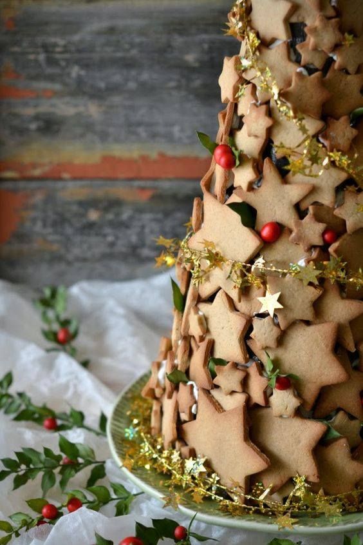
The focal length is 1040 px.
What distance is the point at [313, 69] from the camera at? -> about 0.592m
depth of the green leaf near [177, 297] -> about 0.669m
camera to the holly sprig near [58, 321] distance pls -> about 0.961m
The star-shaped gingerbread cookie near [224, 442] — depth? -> about 0.631m
